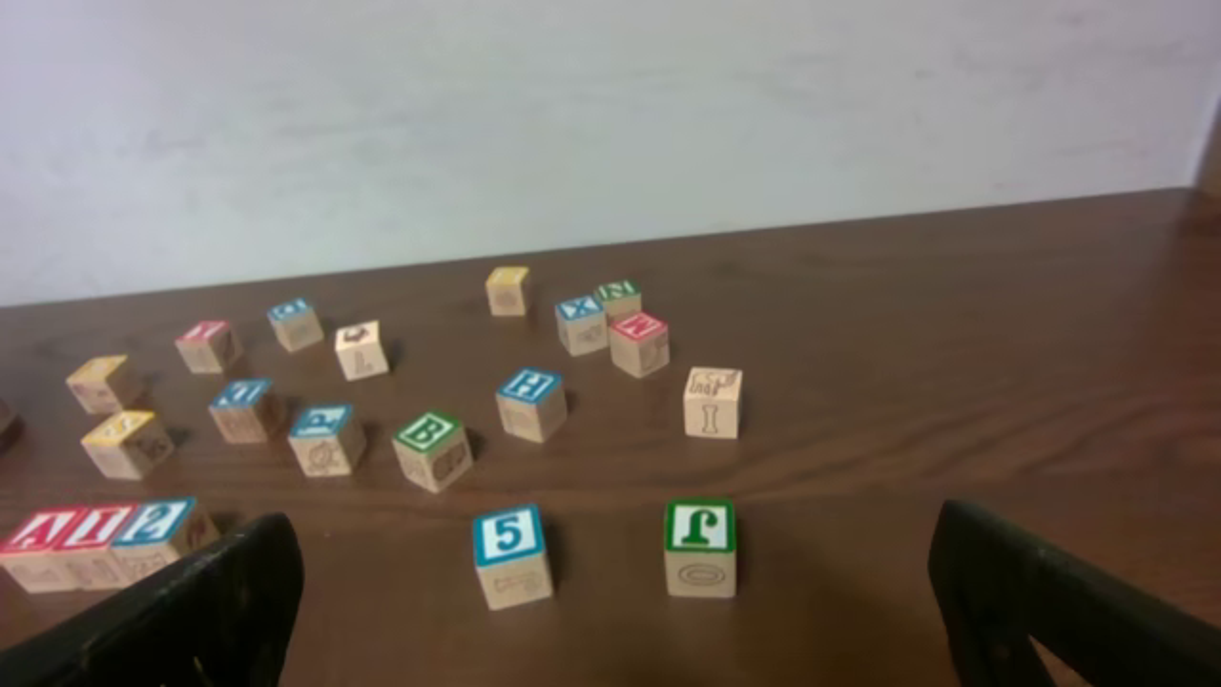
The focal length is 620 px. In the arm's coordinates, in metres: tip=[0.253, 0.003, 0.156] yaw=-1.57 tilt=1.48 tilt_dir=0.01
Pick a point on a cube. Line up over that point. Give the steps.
Cube: at (31, 535)
Where the gripper would land: below the image
Error right in the image: about -0.305 m
Error up in the image: about 0.151 m
Image right, in the arm's axes = (cos(yaw), sin(yaw)) = (cos(-1.57), sin(-1.57)) = (0.001, -1.000)
Image up, in the arm's axes = (-sin(yaw), cos(yaw)) = (1.000, 0.001)
Move = error right * image right + error up * image up = -0.305 * (0.001, -1.000) + 0.151 * (1.000, 0.001) = (0.151, 0.305) m
Goal = tip + move = (0.253, 0.003) + (0.151, 0.305) = (0.404, 0.308) m
Length of the move = sqrt(0.151^2 + 0.305^2) = 0.340 m
Lined up to begin with (within 0.02 m)? 0.340 >= 0.02, so no
